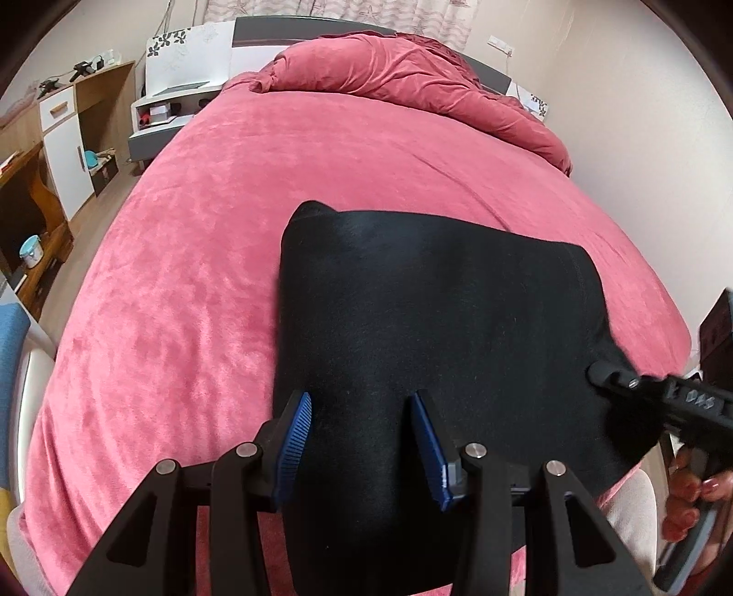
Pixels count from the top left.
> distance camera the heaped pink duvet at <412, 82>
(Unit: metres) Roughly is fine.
0.77 meters
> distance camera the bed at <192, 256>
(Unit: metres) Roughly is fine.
0.23 meters
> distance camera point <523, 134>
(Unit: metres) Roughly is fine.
0.94 meters
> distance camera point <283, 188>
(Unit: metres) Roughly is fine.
0.31 meters
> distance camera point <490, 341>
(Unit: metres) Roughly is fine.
0.18 meters
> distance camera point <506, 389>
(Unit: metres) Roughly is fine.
0.16 meters
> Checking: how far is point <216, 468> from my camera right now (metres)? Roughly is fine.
0.06 meters
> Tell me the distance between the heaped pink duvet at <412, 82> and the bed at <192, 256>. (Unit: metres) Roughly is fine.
1.05 meters
